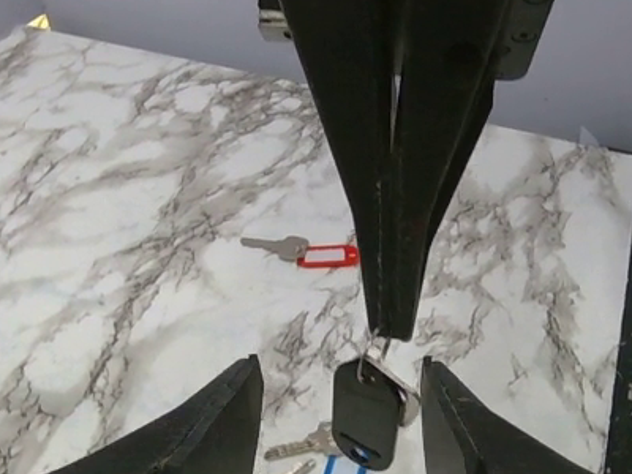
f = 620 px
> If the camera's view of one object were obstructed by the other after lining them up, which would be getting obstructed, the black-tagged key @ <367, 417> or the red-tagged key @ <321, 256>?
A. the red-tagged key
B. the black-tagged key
A
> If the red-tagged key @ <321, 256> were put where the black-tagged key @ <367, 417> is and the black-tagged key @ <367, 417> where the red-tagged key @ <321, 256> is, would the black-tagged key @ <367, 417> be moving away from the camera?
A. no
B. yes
B
